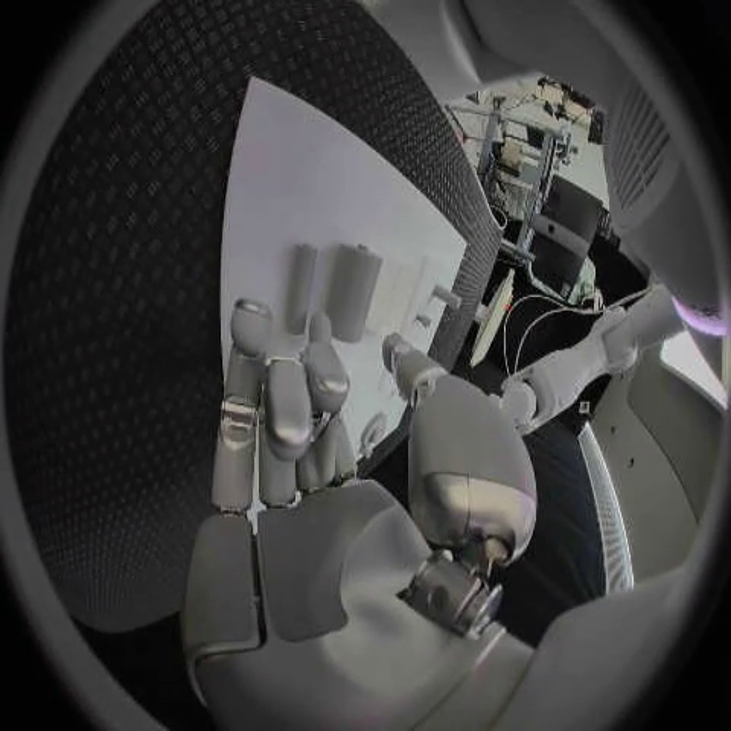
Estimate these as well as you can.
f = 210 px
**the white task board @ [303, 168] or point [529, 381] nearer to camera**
the white task board @ [303, 168]

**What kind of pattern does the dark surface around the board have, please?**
Small, repeated light dashes

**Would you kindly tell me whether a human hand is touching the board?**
No, the only hand near the board is a robotic one.

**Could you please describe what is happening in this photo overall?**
A grey robotic hand with jointed fingers is held over a pale board that has some cylindrical pieces on it. The board rests on a dark patterned surface, and there is equipment and part of a robot in the background. The view is curved and has dark edges, as if taken through a wide-angle lens.

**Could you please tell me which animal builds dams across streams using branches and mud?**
The beaver

